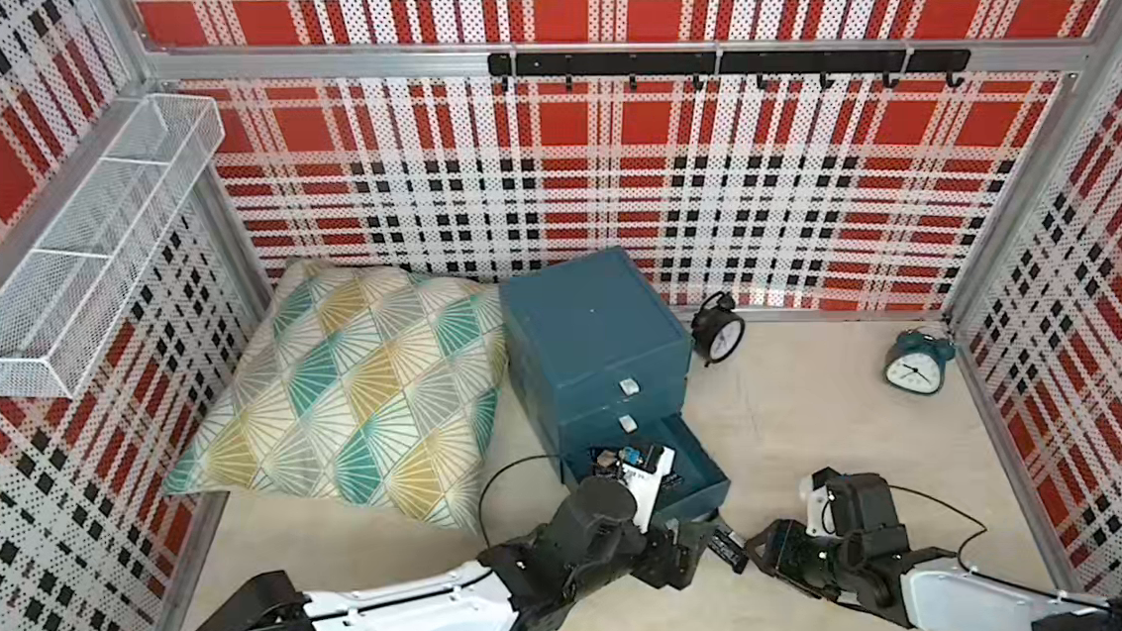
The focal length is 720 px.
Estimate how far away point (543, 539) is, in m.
0.66
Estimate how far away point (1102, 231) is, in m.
0.93
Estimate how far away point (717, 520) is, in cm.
97.4
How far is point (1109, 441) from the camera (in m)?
0.93
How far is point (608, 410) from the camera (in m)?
0.93
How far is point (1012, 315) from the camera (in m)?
1.14
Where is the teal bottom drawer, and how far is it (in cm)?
(694, 478), 102.2 cm
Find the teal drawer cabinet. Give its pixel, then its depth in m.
(599, 362), 0.874 m
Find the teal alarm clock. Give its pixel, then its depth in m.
(917, 362), 1.104 m
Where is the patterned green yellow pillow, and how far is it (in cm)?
(366, 382), 94.4 cm
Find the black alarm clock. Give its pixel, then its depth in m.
(717, 330), 1.121 m
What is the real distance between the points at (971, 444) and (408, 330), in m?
0.83
